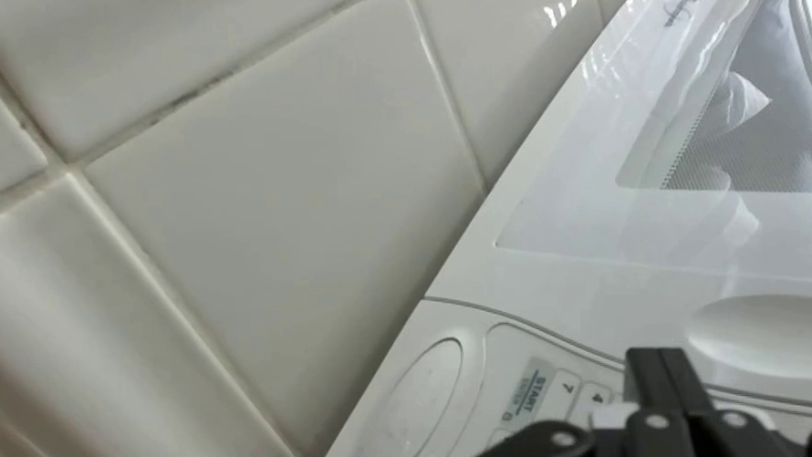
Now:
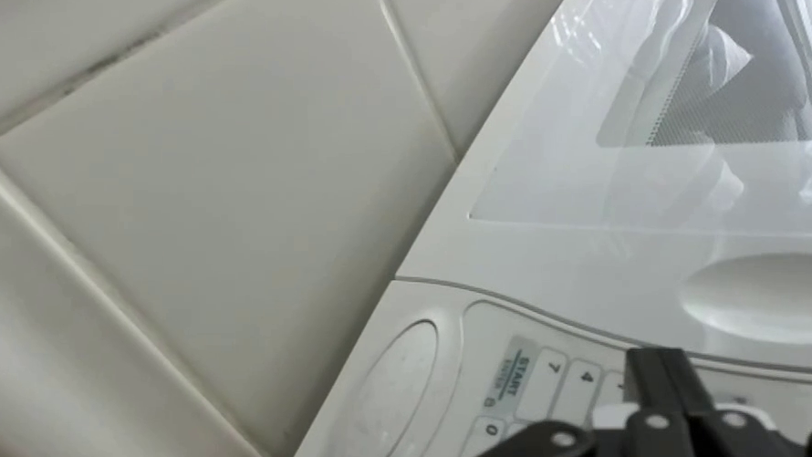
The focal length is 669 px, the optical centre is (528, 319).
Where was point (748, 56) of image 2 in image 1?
[767, 99]
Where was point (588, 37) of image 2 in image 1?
[615, 78]
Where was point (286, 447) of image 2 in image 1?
[317, 449]
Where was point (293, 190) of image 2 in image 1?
[337, 213]
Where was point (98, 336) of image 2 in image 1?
[162, 338]
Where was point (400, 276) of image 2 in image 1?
[428, 296]
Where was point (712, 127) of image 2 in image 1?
[729, 163]
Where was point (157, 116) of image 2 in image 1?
[225, 144]
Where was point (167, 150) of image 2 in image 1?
[232, 174]
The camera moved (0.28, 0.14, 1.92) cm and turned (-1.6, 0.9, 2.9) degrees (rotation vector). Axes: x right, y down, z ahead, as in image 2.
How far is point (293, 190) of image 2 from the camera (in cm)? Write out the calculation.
Same point in image 1: (337, 213)
Lens distortion: small
With the camera's turn undone = (337, 213) rotated by (1.6, -0.9, -2.9) degrees = (319, 203)
Shift in x = 319 - 293 = 26 px
Pixels from centre = 319 - 528 = -209 px
Depth = (focal length × move right - pixels from centre × move ahead) / shift = (669 × 0.28 - (-209) × 1.92) / 26 = (187.32 - (-401.28)) / 26 = 588.6 / 26 = 22.6 cm
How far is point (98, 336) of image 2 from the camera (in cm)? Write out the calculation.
Same point in image 1: (162, 338)
Lens distortion: small
With the camera's turn undone = (162, 338) rotated by (1.6, -0.9, -2.9) degrees = (150, 338)
Shift in x = 150 - 98 = 52 px
Pixels from centre = 150 - 528 = -378 px
Depth = (focal length × move right - pixels from centre × move ahead) / shift = (669 × 0.28 - (-378) × 1.92) / 52 = (187.32 - (-725.76)) / 52 = 913.08 / 52 = 17.6 cm
